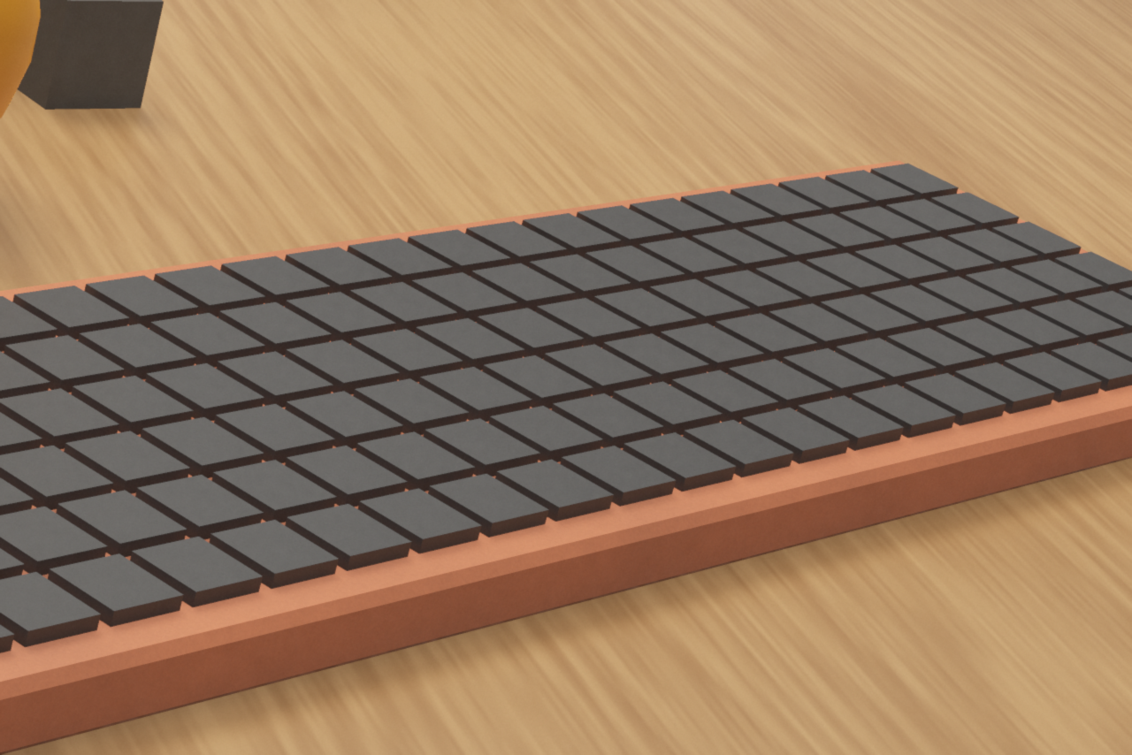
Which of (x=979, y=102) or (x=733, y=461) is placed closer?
(x=733, y=461)

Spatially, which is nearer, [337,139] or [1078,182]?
[337,139]

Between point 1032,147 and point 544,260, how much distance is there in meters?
0.28

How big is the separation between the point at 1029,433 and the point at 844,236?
0.10 m

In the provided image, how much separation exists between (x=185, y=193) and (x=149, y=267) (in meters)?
0.05

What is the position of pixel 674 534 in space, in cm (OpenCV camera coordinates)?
(2.1, 3.0, 76.3)

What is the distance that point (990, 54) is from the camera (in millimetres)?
1192

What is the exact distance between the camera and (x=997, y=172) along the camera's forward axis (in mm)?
1080

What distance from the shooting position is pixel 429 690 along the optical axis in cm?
70.1

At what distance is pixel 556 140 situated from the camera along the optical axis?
1.01 m

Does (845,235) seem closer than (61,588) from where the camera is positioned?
No

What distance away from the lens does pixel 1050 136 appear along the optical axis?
3.693 feet

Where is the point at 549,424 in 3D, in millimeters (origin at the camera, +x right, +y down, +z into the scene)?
(-3, 9, 784)

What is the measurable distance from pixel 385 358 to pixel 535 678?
0.338 ft

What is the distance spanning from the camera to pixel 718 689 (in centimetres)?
73.1

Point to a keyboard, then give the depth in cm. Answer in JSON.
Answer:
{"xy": [514, 423], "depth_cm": 78.0}

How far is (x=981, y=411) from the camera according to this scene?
2.800 ft

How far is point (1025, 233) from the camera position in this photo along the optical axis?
97.7cm
